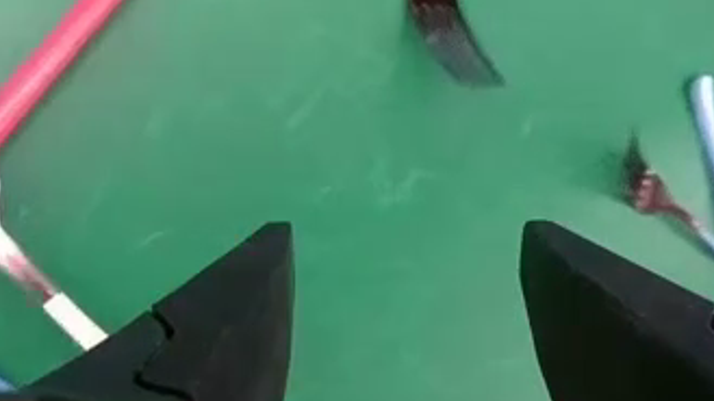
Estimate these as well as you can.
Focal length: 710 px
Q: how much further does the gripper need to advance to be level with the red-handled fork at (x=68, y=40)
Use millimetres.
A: The forward offset of the red-handled fork at (x=68, y=40) from the gripper's fingertips along the tool axis is 110 millimetres.
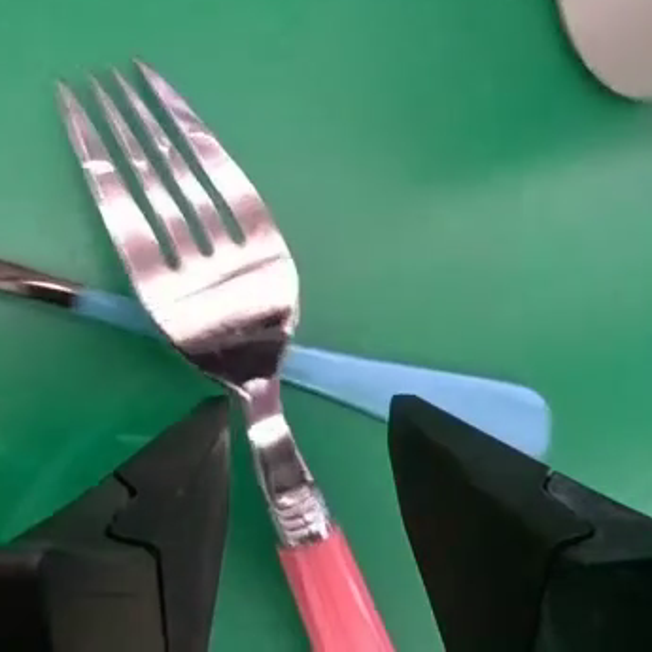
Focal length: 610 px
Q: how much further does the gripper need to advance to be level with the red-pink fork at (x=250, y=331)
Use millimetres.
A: The forward offset of the red-pink fork at (x=250, y=331) from the gripper's fingertips along the tool axis is 11 millimetres.
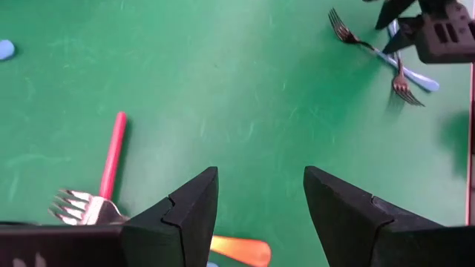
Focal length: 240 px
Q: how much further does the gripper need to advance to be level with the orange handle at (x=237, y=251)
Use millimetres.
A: The forward offset of the orange handle at (x=237, y=251) from the gripper's fingertips along the tool axis is 65 millimetres.
